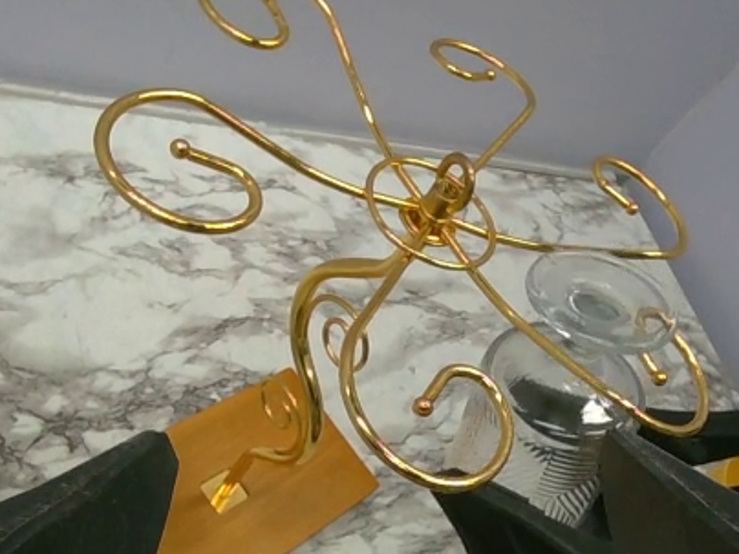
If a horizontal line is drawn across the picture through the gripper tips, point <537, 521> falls below it.
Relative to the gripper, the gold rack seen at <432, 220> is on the right.
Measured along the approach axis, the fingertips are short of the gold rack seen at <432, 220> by 13.2 cm.
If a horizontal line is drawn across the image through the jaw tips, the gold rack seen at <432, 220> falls above it.
